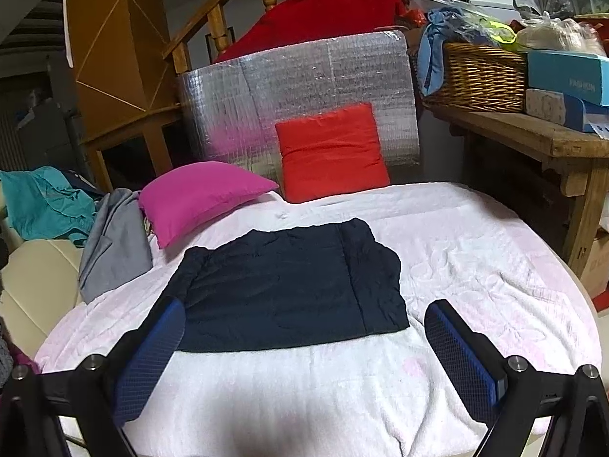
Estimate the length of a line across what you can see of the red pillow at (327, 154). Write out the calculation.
True size ≈ 39.2 cm
Endpoints: (282, 164), (379, 143)
Size in the image = √((379 − 282)² + (164 − 143)²) = 99 px
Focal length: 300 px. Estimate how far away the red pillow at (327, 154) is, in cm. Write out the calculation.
Distance from the camera = focal length × true size / size in the image = 300 × 39.2 / 99 = 118.8 cm
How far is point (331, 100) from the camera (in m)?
1.198
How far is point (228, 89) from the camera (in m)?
1.204
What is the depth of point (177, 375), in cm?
43.6
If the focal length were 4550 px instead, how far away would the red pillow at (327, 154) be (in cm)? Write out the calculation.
Distance from the camera = focal length × true size / size in the image = 4550 × 39.2 / 99 = 1801.6 cm
